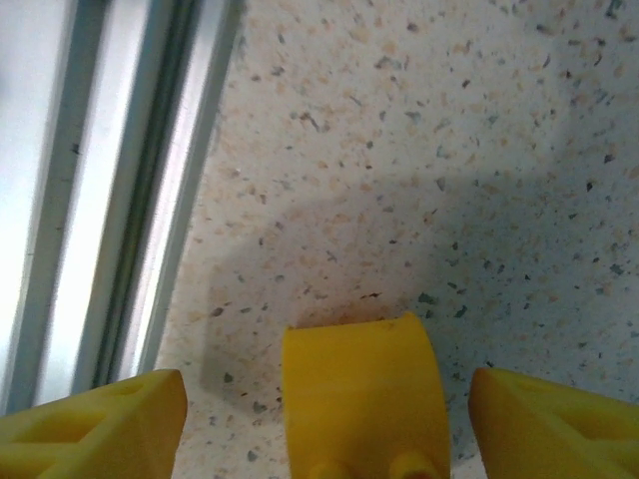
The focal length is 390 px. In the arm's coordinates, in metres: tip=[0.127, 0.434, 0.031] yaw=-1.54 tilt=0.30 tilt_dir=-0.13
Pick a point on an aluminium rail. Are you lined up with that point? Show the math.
Aluminium rail: pixel (130, 200)
Where the gripper would land: (326, 388)
Gap right in the image ≈ -0.051 m
Gap up in the image ≈ 0.045 m
Image right, in the arm's axes = (cos(yaw), sin(yaw)) = (cos(-1.54), sin(-1.54)) = (0.031, -1.000)
Image up, in the arm's axes = (-sin(yaw), cos(yaw)) = (1.000, 0.031)
Move = gap right * image right + gap up * image up = -0.051 * (0.031, -1.000) + 0.045 * (1.000, 0.031) = (0.043, 0.052) m
Target = tip + move = (0.127, 0.434) + (0.043, 0.052) = (0.170, 0.486) m
Distance to move = sqrt(0.043^2 + 0.052^2) = 0.067 m
Lined up (within 0.02 m)? 0.067 >= 0.02, so no
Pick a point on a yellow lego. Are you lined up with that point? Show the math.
Yellow lego: pixel (361, 389)
Where the gripper would land: (326, 388)
Gap right in the image ≈ 0.007 m
Gap up in the image ≈ 0.005 m
Image right, in the arm's axes = (cos(yaw), sin(yaw)) = (cos(-1.54), sin(-1.54)) = (0.031, -1.000)
Image up, in the arm's axes = (-sin(yaw), cos(yaw)) = (1.000, 0.031)
Move = gap right * image right + gap up * image up = 0.007 * (0.031, -1.000) + 0.005 * (1.000, 0.031) = (0.005, -0.007) m
Target = tip + move = (0.127, 0.434) + (0.005, -0.007) = (0.132, 0.427) m
Distance to move = sqrt(0.005^2 + (-0.007)^2) = 0.009 m
Lined up (within 0.02 m)? 0.009 < 0.02, so yes
